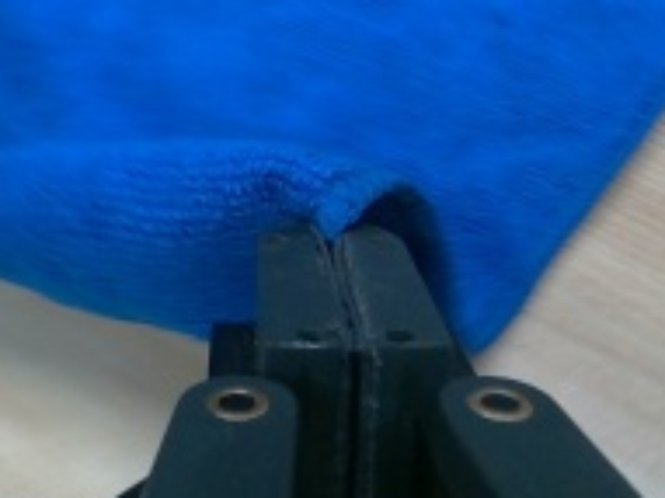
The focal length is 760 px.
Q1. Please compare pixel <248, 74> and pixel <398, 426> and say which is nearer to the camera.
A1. pixel <398, 426>

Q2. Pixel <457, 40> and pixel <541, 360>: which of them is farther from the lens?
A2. pixel <457, 40>

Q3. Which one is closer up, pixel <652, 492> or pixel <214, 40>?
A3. pixel <652, 492>

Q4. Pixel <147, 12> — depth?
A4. about 21.8 centimeters

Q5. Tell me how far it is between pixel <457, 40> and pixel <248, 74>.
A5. about 5.6 centimeters

